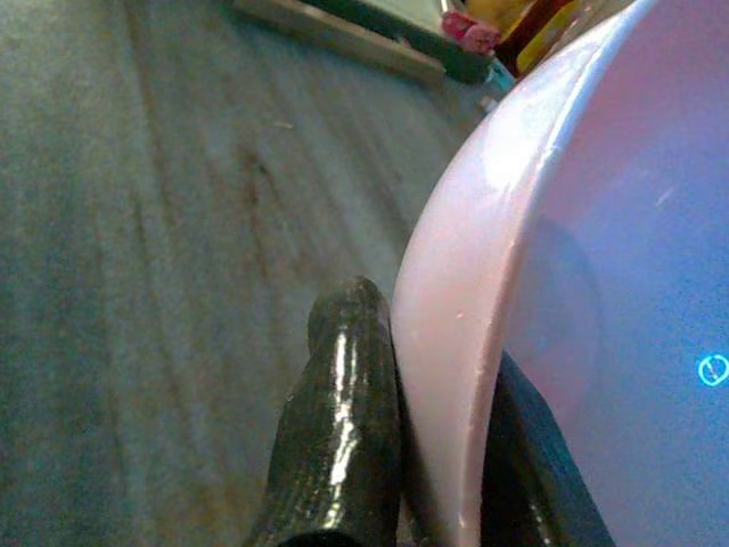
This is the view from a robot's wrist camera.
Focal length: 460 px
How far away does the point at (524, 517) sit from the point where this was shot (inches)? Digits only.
2.2
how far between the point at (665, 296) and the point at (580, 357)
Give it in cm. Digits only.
3.2
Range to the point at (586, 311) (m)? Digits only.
0.133
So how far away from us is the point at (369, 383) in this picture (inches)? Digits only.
2.5
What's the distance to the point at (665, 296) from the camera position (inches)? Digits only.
5.4
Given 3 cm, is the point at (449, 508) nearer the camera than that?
No.
